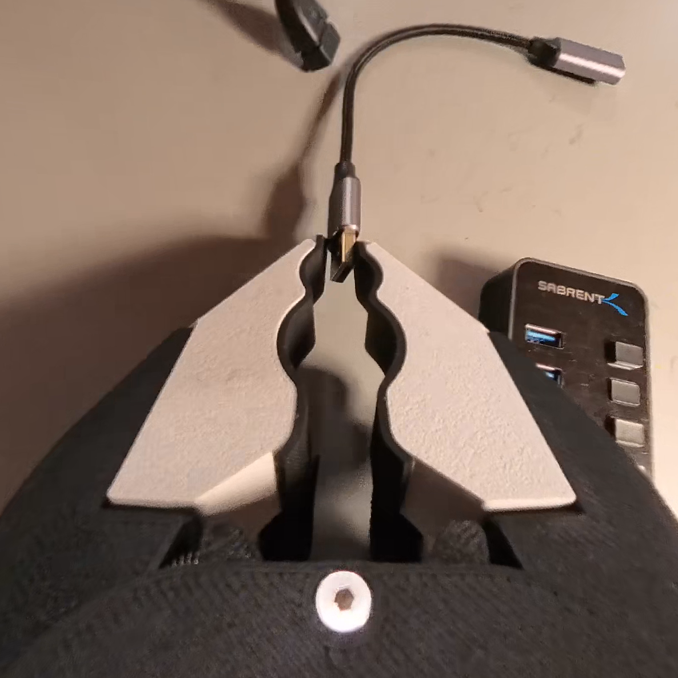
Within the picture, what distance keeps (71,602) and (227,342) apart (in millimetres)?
47

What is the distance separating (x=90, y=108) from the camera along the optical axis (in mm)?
166

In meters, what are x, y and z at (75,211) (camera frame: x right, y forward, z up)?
(-0.092, 0.158, 0.046)

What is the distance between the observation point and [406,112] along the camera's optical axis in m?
0.18

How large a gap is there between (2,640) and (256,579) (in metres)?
0.03

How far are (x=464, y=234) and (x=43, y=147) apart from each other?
0.16m

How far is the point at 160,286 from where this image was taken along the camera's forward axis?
15.7 cm

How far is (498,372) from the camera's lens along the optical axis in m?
0.09

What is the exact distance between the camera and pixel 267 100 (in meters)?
0.18

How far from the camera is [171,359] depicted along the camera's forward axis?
9.0 cm

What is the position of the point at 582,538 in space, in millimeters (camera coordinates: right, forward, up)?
(33, 65, -26)

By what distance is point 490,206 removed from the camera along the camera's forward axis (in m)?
0.18

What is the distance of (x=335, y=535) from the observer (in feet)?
0.50

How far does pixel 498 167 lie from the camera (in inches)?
7.34

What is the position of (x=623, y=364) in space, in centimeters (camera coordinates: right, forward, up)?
(9.1, 14.8, -0.6)
